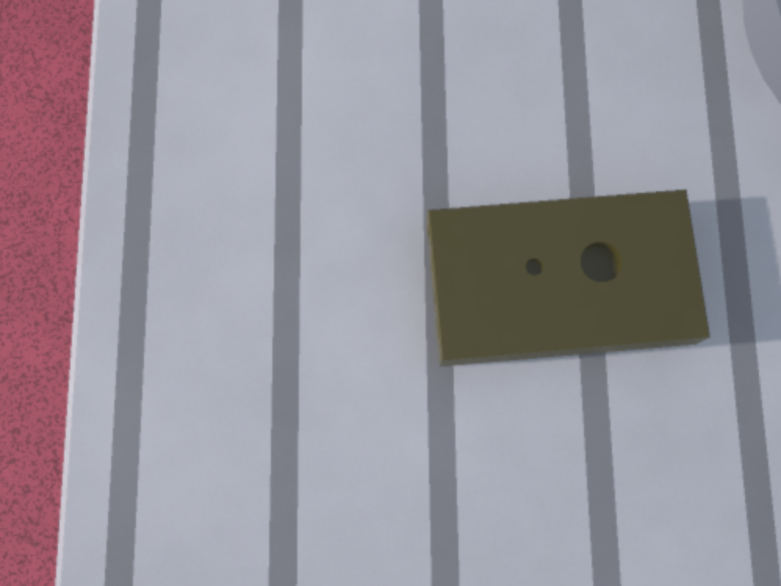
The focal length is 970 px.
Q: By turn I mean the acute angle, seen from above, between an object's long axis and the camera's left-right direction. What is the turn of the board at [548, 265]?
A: 5 deg
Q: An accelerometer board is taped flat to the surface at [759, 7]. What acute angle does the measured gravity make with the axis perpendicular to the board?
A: 90 deg
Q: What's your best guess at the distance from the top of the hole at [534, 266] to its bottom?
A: 0.3 cm
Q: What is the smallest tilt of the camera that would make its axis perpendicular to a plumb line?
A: 79 deg
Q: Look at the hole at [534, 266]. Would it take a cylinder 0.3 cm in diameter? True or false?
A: true
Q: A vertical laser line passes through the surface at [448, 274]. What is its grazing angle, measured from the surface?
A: 90 deg
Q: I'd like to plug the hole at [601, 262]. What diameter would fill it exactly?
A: 1.1 cm
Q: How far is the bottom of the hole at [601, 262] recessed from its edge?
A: 0.5 cm
